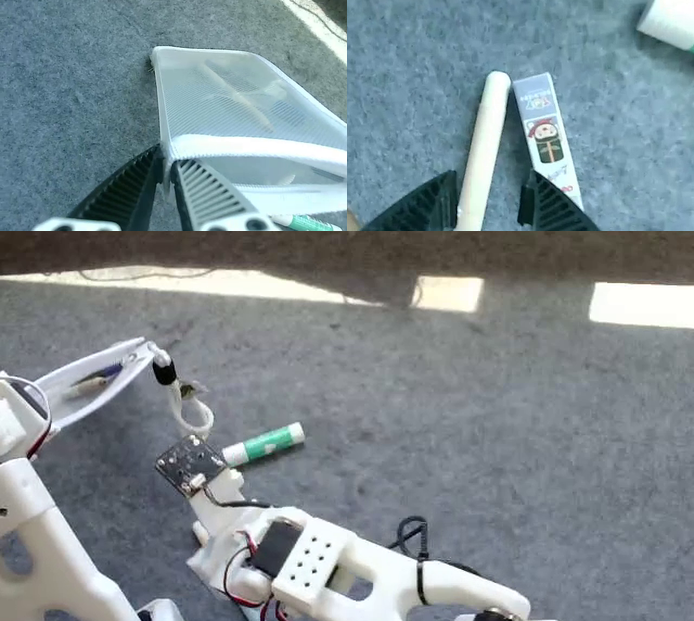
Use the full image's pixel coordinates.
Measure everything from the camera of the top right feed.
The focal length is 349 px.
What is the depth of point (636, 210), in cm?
15.2
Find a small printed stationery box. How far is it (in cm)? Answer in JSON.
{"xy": [545, 132], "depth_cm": 14.6}
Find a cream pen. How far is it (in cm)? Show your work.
Position in the image: (475, 152)
Opposite edges: (462, 185), (489, 191)
Size in pixels = sqrt((489 - 462)^2 + (191 - 185)^2) = 28 px
Physical size ≈ 1.2 cm
Depth = focal length * physical size / size in pixels = 349 * 1.2 / 28 = 15.0 cm
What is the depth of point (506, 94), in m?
0.159
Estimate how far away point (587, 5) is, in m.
0.162
